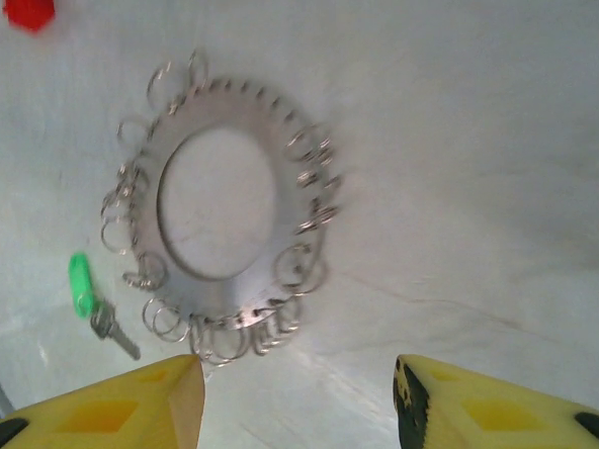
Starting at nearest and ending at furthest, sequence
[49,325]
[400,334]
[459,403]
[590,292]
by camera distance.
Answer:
[459,403] < [590,292] < [400,334] < [49,325]

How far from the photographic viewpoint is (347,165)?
18.5 cm

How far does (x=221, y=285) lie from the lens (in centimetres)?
22.0

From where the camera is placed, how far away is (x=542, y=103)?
14.7 centimetres

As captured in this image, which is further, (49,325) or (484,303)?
(49,325)

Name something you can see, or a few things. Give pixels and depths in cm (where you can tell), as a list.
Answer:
- keyring (232, 290)
- small red brick (28, 2): 29.7 cm

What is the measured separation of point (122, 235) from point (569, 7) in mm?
260

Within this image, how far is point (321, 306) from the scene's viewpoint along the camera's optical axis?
7.51 inches

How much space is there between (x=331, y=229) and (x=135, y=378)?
12.5cm

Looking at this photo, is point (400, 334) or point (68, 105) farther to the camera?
point (68, 105)

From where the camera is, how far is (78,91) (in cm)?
28.9

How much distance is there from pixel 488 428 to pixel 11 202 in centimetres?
39.1

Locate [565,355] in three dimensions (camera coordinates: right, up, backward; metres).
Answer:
(0.095, -0.047, -0.143)

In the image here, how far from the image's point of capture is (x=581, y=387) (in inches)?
5.54

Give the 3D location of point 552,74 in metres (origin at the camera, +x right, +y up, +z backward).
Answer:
(0.093, 0.055, -0.146)

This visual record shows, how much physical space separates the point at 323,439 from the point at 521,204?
0.138m

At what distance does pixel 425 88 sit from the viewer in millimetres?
168

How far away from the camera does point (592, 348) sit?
14.0cm
